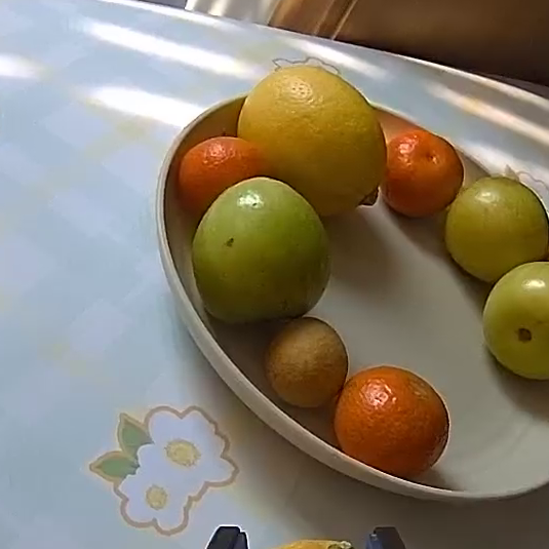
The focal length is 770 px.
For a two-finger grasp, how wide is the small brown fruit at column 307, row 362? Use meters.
0.026 m
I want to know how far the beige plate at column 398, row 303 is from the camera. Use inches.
12.2 in
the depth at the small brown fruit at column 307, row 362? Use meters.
0.240 m
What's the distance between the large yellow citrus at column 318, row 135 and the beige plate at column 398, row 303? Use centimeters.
7.7 cm
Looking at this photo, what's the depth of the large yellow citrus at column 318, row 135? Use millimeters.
274 mm
